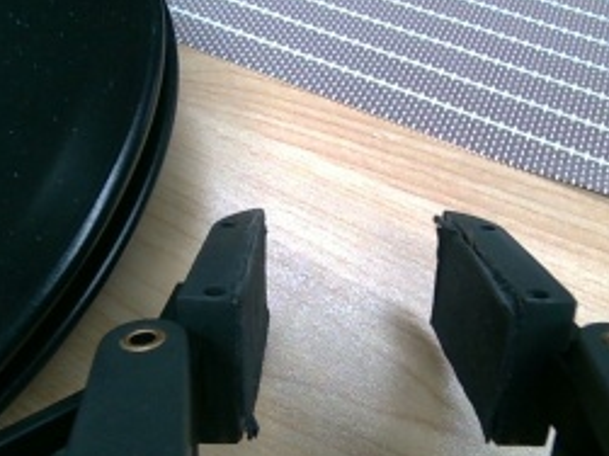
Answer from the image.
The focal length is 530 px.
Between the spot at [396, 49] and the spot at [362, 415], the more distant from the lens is the spot at [396, 49].
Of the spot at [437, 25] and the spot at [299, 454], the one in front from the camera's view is the spot at [299, 454].
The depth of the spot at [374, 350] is 4.4 inches.
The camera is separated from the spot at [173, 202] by 5.1 inches.
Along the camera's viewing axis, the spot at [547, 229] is 5.1 inches out.
